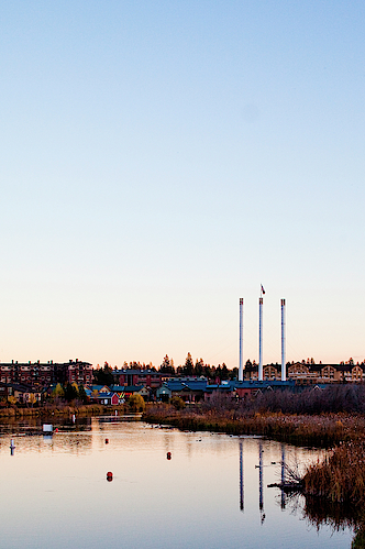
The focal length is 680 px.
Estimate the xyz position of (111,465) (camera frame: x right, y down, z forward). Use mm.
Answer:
(-4214, 11405, 40183)

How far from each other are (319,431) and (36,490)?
2527 cm

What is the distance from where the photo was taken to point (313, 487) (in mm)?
26994

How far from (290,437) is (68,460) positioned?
767 inches

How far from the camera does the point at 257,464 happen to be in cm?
3898

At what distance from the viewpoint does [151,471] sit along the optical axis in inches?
1485

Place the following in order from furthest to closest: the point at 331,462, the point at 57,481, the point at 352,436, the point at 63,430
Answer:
the point at 63,430 → the point at 352,436 → the point at 57,481 → the point at 331,462

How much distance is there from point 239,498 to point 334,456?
4.53 meters

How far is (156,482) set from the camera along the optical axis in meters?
33.7

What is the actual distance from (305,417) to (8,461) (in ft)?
97.6

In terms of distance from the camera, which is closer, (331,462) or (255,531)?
(255,531)

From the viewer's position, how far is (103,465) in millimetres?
40167

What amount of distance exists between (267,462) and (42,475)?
1294cm

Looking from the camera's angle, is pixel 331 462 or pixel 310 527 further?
pixel 331 462

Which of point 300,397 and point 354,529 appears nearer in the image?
point 354,529

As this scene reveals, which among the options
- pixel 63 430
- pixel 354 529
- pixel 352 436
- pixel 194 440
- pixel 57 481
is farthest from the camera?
pixel 63 430

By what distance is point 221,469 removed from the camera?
126 ft

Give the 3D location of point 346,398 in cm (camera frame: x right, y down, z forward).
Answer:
(1635, 1242, 6689)

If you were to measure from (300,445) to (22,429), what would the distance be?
111 ft

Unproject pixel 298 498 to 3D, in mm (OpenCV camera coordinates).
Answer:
(4812, 9331, 27756)

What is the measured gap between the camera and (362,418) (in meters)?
53.8

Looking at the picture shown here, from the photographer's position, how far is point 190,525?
931 inches

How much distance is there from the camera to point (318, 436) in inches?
1961
